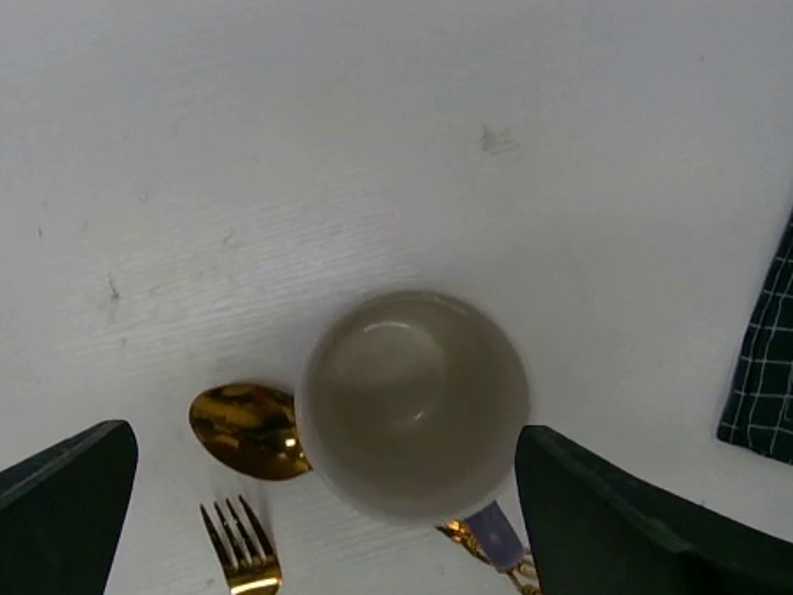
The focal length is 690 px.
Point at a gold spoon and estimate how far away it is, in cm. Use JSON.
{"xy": [242, 422], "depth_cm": 29.6}
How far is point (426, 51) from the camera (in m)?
0.316
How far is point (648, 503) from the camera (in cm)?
9.7
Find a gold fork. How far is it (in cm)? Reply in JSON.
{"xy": [254, 574], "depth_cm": 33.0}
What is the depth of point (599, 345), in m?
0.331
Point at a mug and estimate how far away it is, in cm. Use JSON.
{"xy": [414, 391], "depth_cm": 30.6}
